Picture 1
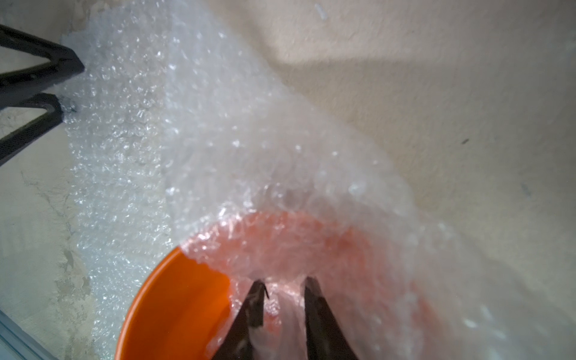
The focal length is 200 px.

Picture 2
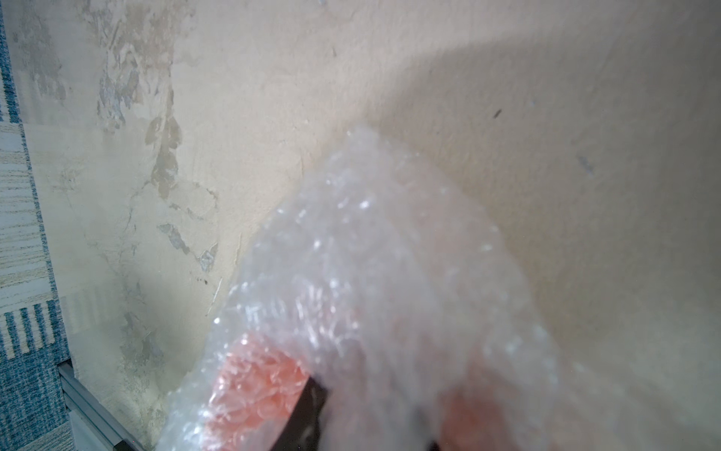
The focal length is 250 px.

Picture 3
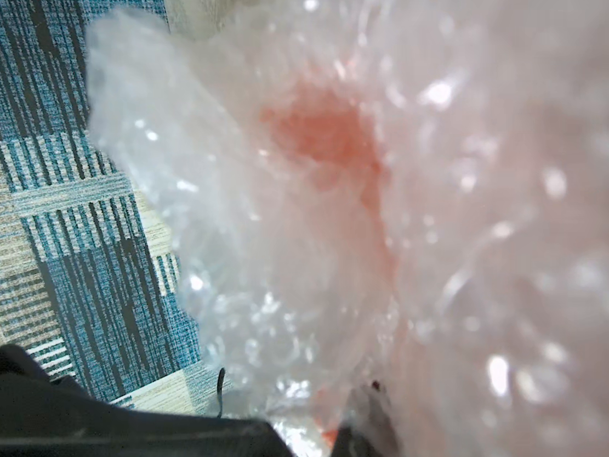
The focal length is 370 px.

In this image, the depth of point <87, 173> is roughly 64 cm.
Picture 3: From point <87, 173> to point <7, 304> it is 21 cm.
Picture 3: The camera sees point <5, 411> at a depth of 11 cm.
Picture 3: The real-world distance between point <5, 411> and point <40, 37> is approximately 63 cm.
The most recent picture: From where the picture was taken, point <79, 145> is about 63 cm away.
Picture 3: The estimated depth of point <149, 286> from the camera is 72 cm.
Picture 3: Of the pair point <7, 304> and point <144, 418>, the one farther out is point <7, 304>.
